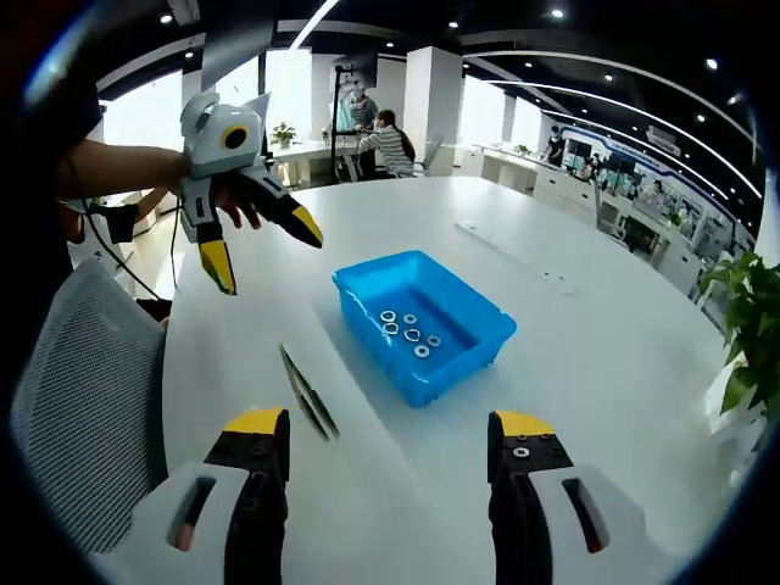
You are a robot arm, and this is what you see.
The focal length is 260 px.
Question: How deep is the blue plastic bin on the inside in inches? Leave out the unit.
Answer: 2.0

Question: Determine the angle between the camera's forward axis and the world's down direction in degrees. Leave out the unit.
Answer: 53

